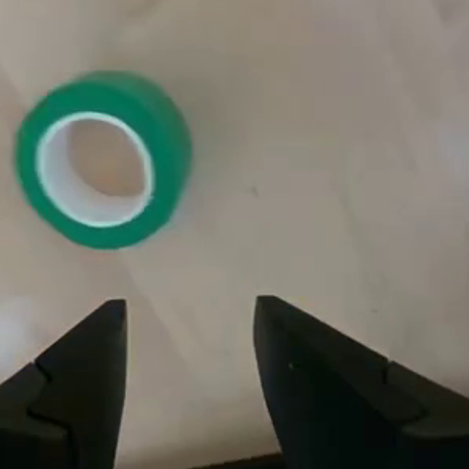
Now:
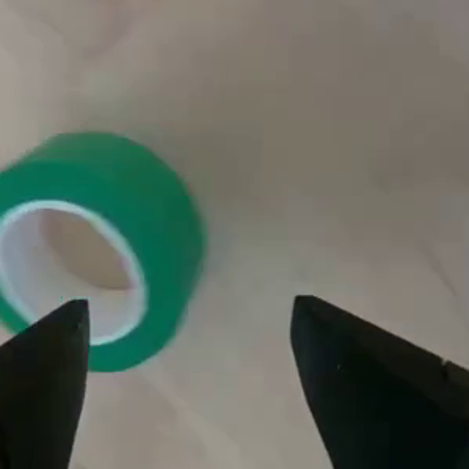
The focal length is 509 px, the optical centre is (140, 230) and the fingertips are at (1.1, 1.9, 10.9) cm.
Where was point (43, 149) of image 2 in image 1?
[92, 76]
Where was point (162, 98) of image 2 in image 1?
[178, 52]
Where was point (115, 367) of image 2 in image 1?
[119, 244]
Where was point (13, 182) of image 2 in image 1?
[69, 93]
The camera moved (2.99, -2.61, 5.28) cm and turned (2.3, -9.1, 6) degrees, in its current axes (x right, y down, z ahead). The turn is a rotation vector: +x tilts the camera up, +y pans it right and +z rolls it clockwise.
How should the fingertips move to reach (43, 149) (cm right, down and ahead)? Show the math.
Same point in image 1: (92, 76)
Lens distortion: small
With the camera's turn undone = (92, 76) rotated by (-2.3, 9.1, -6) degrees = (158, 100)
Shift in x = 158 - 43 = 115 px
Pixels from centre = 158 - 140 = 18 px
Depth = (focal length · move right - pixels from centre · move ahead) / shift = (509 · 2.99 - 18 · 5.28) / 115 = (1521.91 - 95.04) / 115 = 1426.87 / 115 = 12.4 cm
Right of the camera = (x - centre x) · depth / focal length = (43 - 140) · 12.4 / 509 = -2.4 cm
Down from the camera = (y - centre y) · depth / focal length = (149 - 230) · 12.4 / 509 = -2.0 cm
From the fingertips = (right, down, depth) - fingertips = (-2.4, -2.0, 12.4) - (1.1, 1.9, 10.9) = (-3.5, -3.9, 1.5) cm
Would closing now pinch that exact spot? no
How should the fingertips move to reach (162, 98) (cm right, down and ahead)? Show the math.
Same point in image 1: (178, 52)
Lens distortion: small
With the camera's turn undone = (178, 52) rotated by (-2.3, 9.1, -6) degrees = (242, 64)
Shift in x = 242 - 162 = 80 px
Pixels from centre = 242 - 140 = 102 px
Depth = (focal length · move right - pixels from centre · move ahead) / shift = (509 · 2.99 - 102 · 5.28) / 80 = (1521.91 - 538.56) / 80 = 983.35 / 80 = 12.3 cm
Right of the camera = (x - centre x) · depth / focal length = (162 - 140) · 12.3 / 509 = 0.5 cm
Down from the camera = (y - centre y) · depth / focal length = (98 - 230) · 12.3 / 509 = -3.2 cm
From the fingertips = (right, down, depth) - fingertips = (0.5, -3.2, 12.3) - (1.1, 1.9, 10.9) = (-0.6, -5.1, 1.4) cm
Would closing now pinch that exact spot? no
